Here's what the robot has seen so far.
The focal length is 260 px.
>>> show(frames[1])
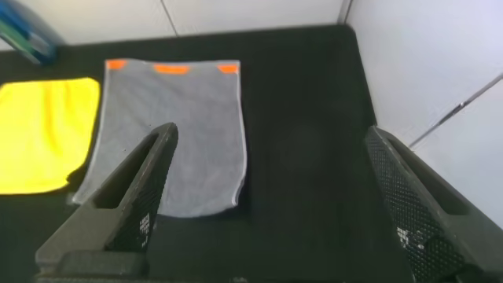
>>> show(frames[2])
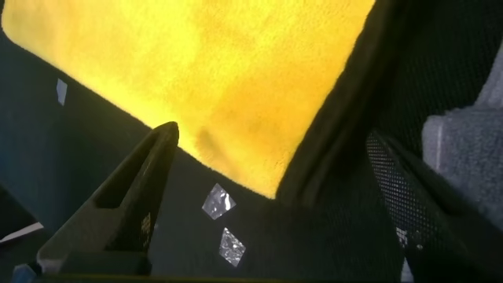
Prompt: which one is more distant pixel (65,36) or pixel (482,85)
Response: pixel (65,36)

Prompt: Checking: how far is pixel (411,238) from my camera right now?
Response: 9 cm

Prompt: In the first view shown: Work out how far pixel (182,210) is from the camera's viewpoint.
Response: 47 cm

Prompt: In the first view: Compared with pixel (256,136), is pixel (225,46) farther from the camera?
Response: yes

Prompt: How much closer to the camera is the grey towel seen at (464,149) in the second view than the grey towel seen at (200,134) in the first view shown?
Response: 43 cm

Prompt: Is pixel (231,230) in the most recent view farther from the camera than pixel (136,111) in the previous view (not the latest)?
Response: no

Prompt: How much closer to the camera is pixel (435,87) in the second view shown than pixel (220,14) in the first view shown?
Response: 50 cm

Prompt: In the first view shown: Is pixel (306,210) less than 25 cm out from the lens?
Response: no

